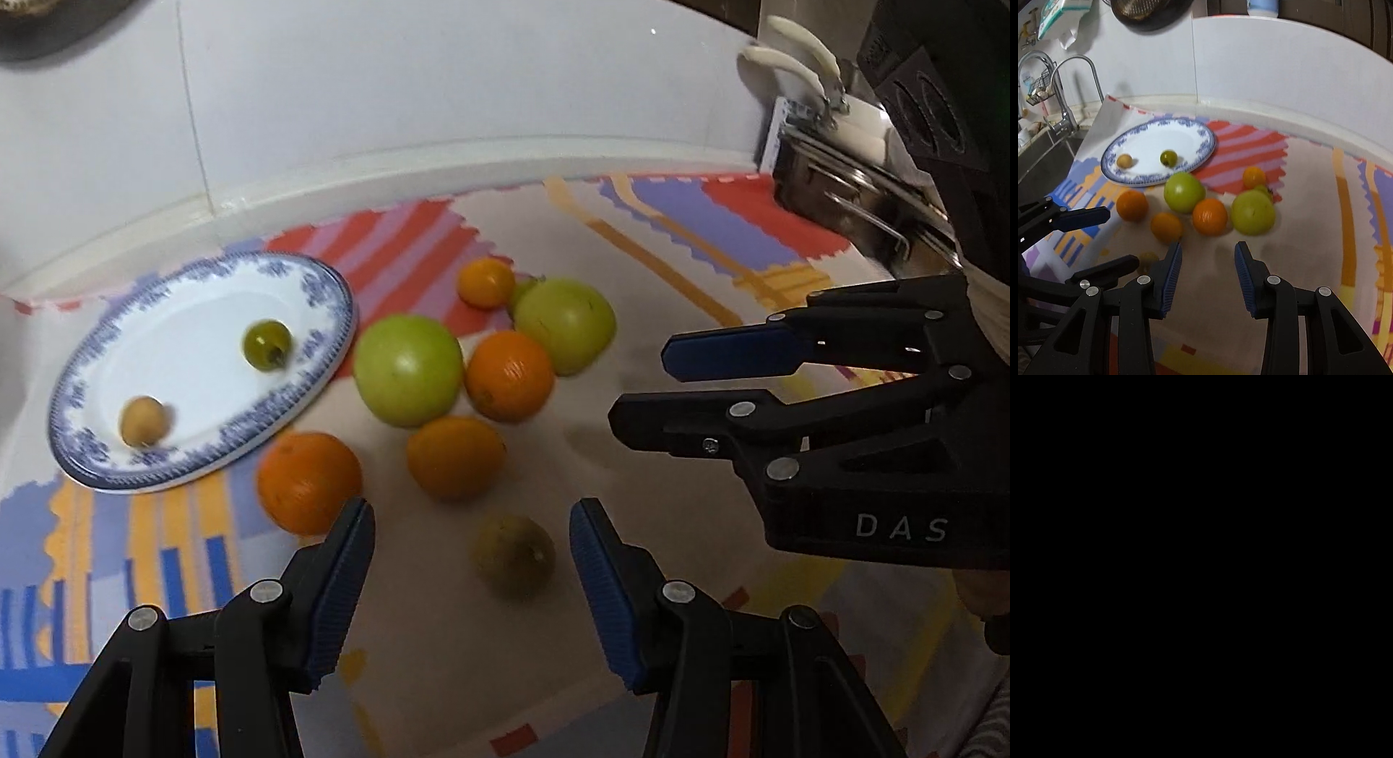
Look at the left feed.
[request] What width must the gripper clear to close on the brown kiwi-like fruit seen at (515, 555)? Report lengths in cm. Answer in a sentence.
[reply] The real-world width of the brown kiwi-like fruit seen at (515, 555) is close to 2.9 centimetres.
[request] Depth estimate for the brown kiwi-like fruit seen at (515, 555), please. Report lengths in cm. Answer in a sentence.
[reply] The distance between the lens and the brown kiwi-like fruit seen at (515, 555) is 13.9 centimetres.
